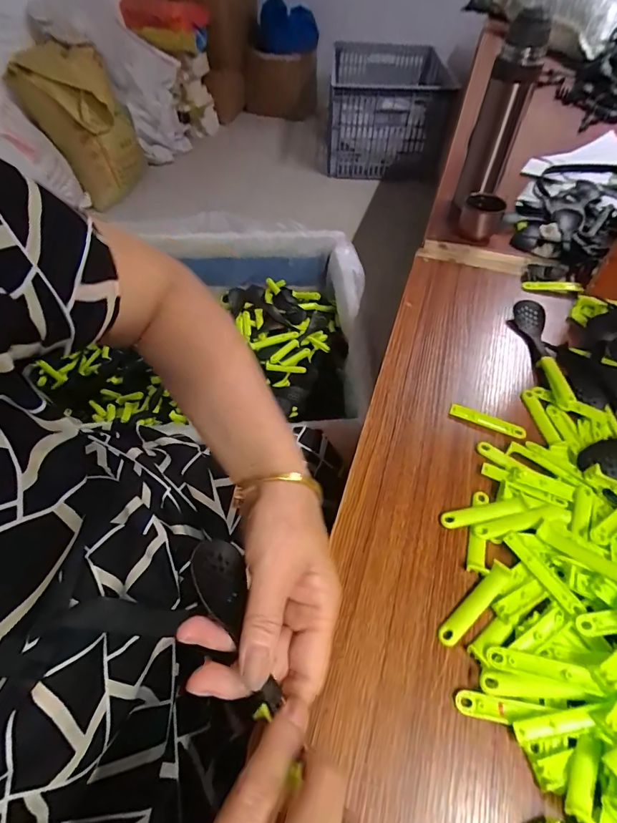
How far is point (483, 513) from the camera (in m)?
0.363
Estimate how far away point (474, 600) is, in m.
0.312
